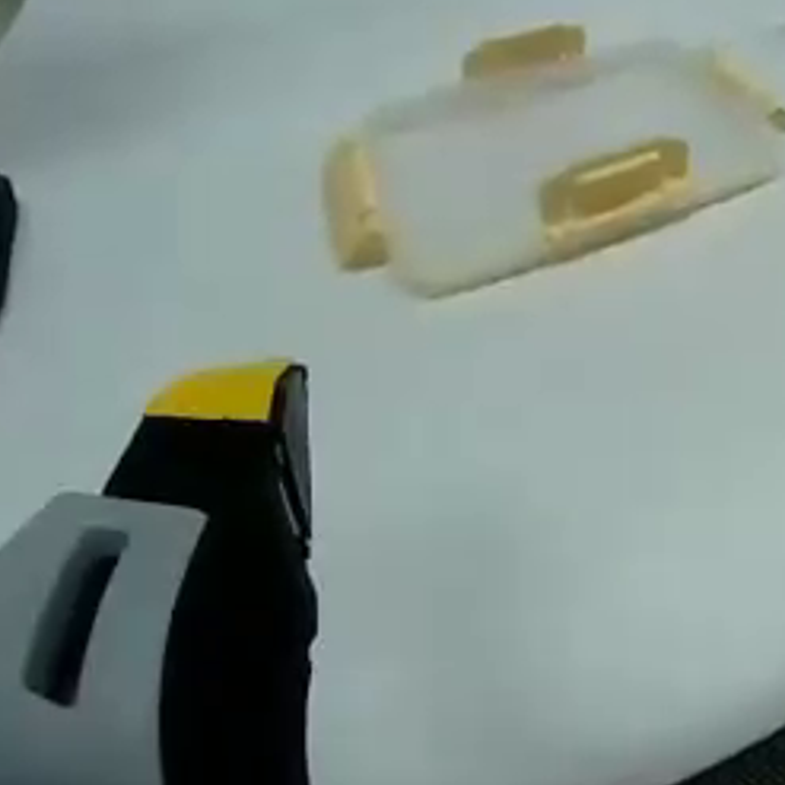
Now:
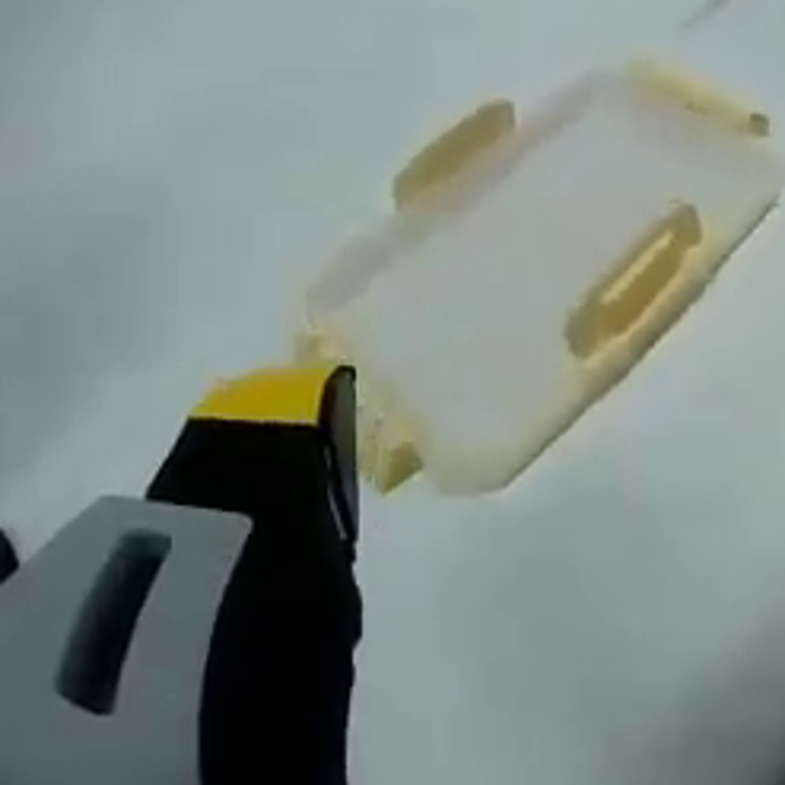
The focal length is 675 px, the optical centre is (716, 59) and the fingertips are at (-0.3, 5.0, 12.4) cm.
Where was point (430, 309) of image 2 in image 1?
[449, 158]
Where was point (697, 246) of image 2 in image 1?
[680, 179]
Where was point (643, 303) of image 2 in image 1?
[616, 202]
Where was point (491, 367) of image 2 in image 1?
[470, 209]
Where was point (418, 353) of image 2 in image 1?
[424, 183]
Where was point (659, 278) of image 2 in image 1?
[636, 186]
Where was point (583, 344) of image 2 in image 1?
[551, 213]
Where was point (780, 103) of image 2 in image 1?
out of view
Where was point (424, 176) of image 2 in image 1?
[493, 62]
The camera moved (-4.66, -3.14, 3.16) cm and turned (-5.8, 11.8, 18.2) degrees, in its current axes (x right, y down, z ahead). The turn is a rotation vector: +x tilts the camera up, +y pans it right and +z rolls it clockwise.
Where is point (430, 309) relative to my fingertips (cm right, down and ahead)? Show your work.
In image 1: (449, 158)
Lens distortion: too large to triangulate
Depth by eye ≈ 21.3 cm
Right of the camera ≈ -10.2 cm
Down from the camera ≈ 8.9 cm
From the fingertips = (right, down, depth) - fingertips = (-10.2, 8.9, 21.3) - (-0.3, 5.0, 12.4) = (-9.9, 3.9, 8.9) cm
If I closed now, would that point be between the fingertips? no
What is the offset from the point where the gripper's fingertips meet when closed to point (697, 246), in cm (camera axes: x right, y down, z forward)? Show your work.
In image 1: (680, 179)
Lens distortion: small
With the camera's turn undone = (680, 179) rotated by (5.8, -11.8, -18.2) degrees = (570, 140)
Shift in x = 570 - 697 = -127 px
Pixels from centre = 570 - 716 = -146 px
Depth = (focal length * move right - pixels from centre * move ahead) / shift = (675 * (-4.66) - (-146) * 3.16) / (-127) = (-3145.5 - (-461.36)) / (-127) = -2684.14 / (-127) = 21.1 cm
Right of the camera = (x - centre x) * depth / focal length = (697 - 716) * 21.1 / 675 = -0.6 cm
Down from the camera = (y - centre y) * depth / focal length = (246 - 59) * 21.1 / 675 = 5.8 cm
From the fingertips = (right, down, depth) - fingertips = (-0.6, 5.8, 21.1) - (-0.3, 5.0, 12.4) = (-0.3, 0.8, 8.7) cm
If I closed now, would that point be between the fingertips? no
